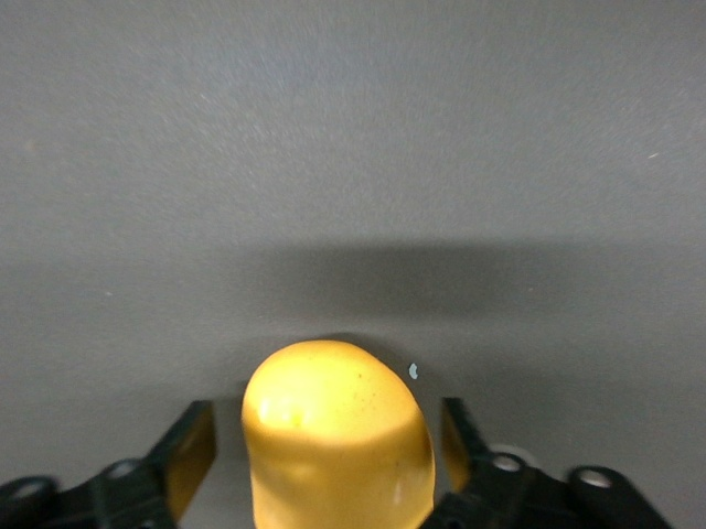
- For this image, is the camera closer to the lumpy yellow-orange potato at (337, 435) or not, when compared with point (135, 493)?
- No.
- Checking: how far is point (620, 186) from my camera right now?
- 16.2 cm.
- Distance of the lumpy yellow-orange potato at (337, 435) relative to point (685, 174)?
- 16.1 cm.
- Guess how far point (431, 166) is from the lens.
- 16.0 cm.
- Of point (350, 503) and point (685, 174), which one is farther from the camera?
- Point (685, 174).
